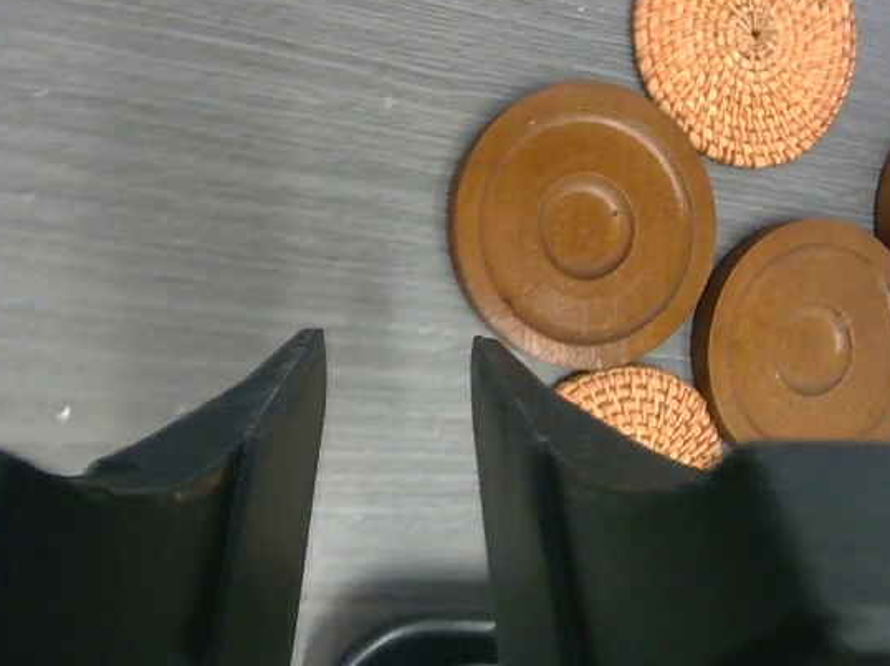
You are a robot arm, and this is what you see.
check: width of the wooden coaster at (583, 199) < 4.8 cm? no
How far is the wooden coaster at (583, 199) from the brown coaster at (745, 28), in cm? Number only. 10.3
